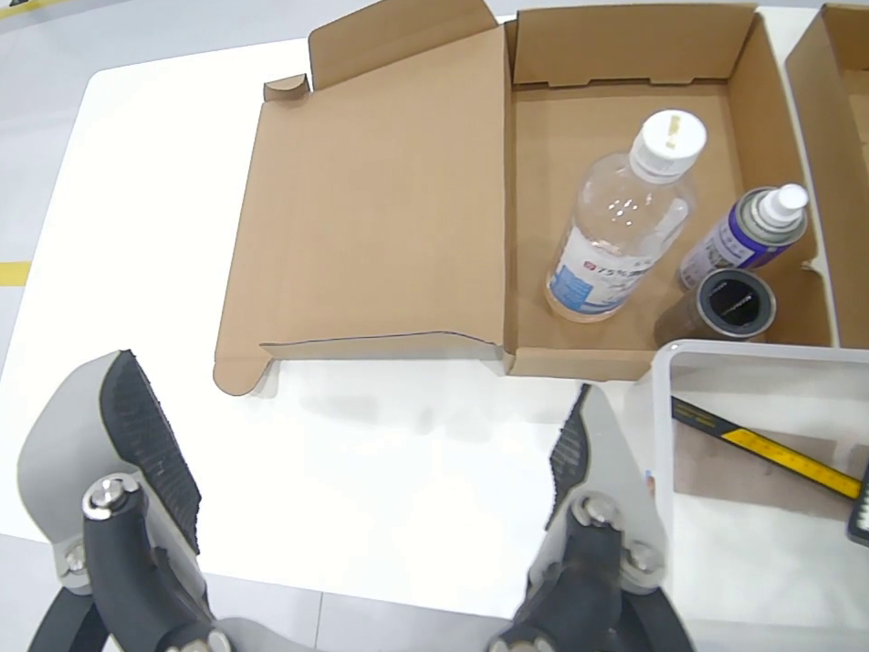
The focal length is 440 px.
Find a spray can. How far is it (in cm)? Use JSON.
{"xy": [744, 236], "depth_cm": 27.7}
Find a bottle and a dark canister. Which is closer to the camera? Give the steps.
Bottle: pixel (625, 232), depth ~ 24.6 cm
Dark canister: pixel (735, 308), depth ~ 29.5 cm
Comparison: 24.6 < 29.5
Closer to the camera: bottle
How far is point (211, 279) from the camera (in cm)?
45.6
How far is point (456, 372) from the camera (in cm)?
38.4
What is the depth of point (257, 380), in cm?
38.4
